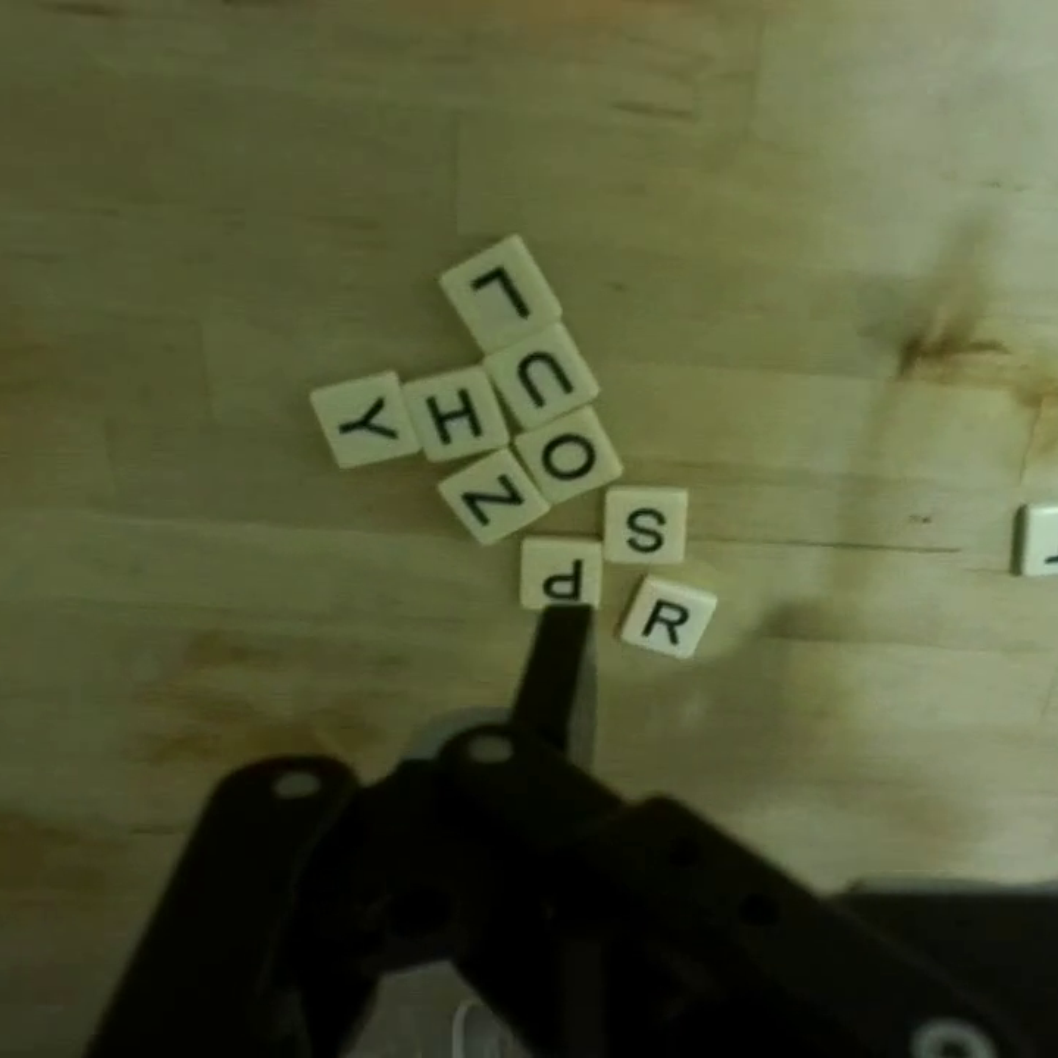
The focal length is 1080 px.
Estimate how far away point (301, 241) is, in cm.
21.4
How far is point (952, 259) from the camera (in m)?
0.225
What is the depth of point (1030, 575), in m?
0.263
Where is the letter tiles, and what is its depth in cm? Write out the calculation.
Pixel: (569, 454)
Endpoints: (528, 477), (608, 437)
Span in the image = sqrt((608 - 528)**2 + (477 - 437)**2) = 89 px
True span ~ 2.0 cm
Depth = focal length * true span / span in the image = 1080 * 2.0 / 89 = 24.3 cm
